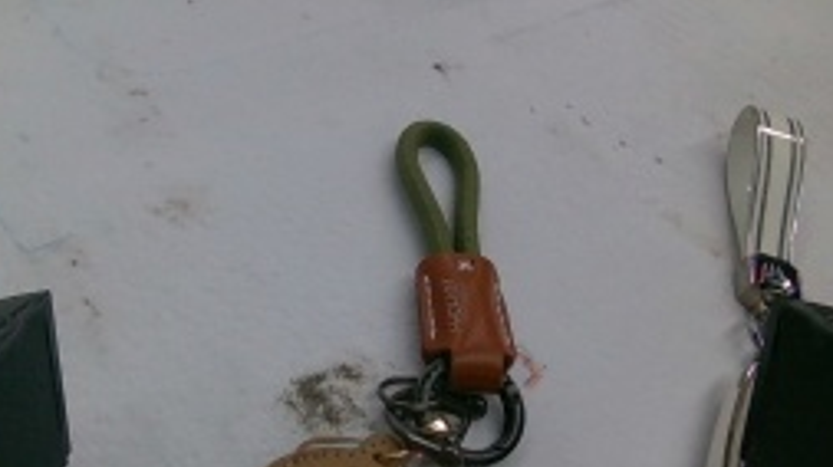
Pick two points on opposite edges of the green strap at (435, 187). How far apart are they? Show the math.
Physical span ≈ 2.4 cm
Edge pixels: (406, 187), (479, 187)
Apparent span = 479 - 406 = 73 px
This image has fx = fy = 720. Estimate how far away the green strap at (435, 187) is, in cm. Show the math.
Distance from the camera = focal length * physical span / apparent span = 720 * 2.4 / 73 = 23.7 cm
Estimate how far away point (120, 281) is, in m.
0.184
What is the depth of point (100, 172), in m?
0.209
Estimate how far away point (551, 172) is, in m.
0.245
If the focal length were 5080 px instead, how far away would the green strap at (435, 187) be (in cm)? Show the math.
Distance from the camera = focal length * physical span / apparent span = 5080 * 2.4 / 73 = 167.0 cm
